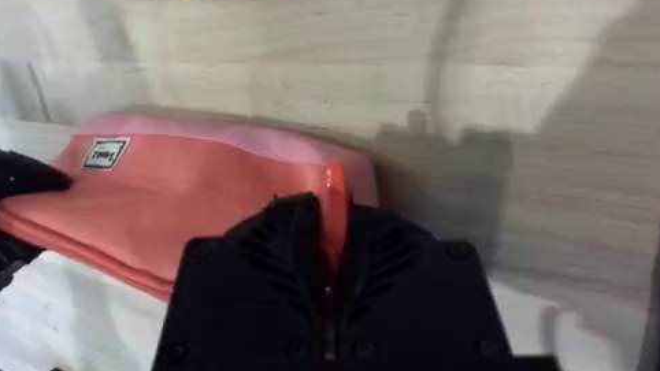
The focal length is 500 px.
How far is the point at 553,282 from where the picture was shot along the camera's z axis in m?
0.21

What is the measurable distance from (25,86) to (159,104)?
14.7 centimetres

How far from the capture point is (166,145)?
25.9cm

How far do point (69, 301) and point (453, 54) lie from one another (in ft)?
1.43

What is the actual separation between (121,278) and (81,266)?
0.814ft

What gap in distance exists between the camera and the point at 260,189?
22.6 centimetres

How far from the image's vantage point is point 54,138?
377mm

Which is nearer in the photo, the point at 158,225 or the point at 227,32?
the point at 158,225

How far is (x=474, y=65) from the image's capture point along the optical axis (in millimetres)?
193

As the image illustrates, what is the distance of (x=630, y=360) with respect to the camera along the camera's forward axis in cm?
20.6

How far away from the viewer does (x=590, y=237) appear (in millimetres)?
196

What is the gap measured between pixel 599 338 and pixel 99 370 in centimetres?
46.0

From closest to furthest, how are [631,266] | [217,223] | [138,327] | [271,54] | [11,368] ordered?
[631,266] < [217,223] < [271,54] < [138,327] < [11,368]

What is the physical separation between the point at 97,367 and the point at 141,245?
1.138 ft

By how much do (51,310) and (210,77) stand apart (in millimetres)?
367

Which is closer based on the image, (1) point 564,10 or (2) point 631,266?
(1) point 564,10

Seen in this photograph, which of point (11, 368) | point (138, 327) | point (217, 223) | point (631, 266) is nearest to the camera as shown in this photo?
point (631, 266)

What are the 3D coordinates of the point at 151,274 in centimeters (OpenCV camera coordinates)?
(-7.6, 3.8, 21.3)

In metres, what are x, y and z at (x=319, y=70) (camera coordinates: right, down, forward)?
(-0.005, -0.053, 0.231)

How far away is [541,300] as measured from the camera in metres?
0.22

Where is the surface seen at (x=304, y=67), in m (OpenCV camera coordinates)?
(-0.012, -0.056, 0.235)

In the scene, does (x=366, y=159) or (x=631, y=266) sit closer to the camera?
(x=631, y=266)

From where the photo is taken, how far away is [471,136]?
8.06 inches
